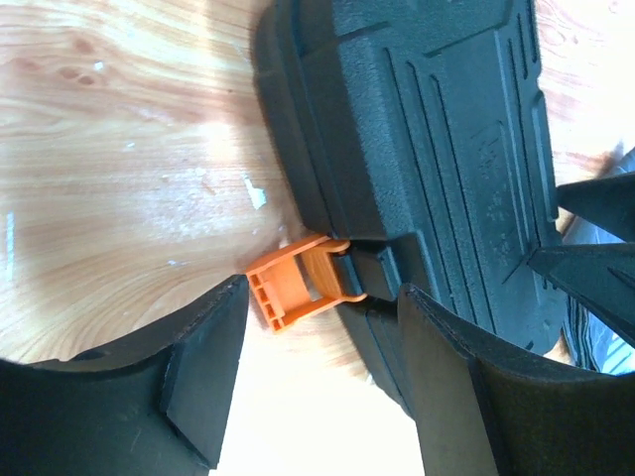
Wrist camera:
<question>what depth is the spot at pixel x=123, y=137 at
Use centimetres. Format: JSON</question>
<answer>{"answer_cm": 14.4}</answer>
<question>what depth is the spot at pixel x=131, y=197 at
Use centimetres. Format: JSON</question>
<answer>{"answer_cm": 14.8}</answer>
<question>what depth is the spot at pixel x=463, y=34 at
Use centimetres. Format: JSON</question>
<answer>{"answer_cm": 16.2}</answer>
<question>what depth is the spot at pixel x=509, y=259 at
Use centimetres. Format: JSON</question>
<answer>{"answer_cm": 20.2}</answer>
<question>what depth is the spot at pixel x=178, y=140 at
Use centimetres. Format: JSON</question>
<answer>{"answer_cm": 15.6}</answer>
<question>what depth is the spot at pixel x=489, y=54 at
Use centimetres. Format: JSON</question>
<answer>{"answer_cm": 17.4}</answer>
